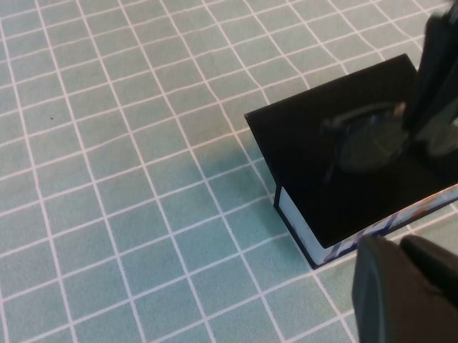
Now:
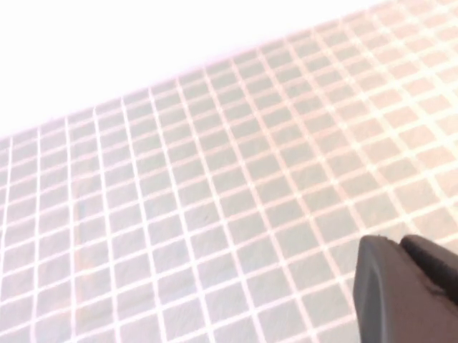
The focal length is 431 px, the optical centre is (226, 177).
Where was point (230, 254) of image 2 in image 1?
[80, 156]
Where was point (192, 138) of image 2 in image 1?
[41, 29]
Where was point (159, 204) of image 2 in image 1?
out of view
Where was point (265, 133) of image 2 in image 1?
[130, 28]
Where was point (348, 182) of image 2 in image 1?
[218, 81]
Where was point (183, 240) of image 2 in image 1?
[23, 143]
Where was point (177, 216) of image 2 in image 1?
[17, 116]
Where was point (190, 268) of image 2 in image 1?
[30, 171]
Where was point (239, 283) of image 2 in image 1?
[89, 187]
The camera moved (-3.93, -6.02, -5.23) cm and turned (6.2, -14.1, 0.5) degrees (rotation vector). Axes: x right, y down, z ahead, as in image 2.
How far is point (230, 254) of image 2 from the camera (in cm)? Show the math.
In image 1: (80, 156)
Lens distortion: small
Corrected for the turn = (80, 156) rotated by (-6.2, 14.1, -0.5) degrees = (191, 204)
Shift in y = 204 - 254 = -50 px
Pixels from centre = 204 - 177 = 27 px
Depth = (focal length * move down - pixels from centre * move ahead) / shift = (431 * (-6.02) - 27 * (-5.23)) / (-50) = (-2594.62 - (-141.21)) / (-50) = -2453.41 / (-50) = 49.1 cm
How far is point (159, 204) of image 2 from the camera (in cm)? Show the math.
In image 1: out of view, so can't triangulate
Estimated depth ~ 57.3 cm
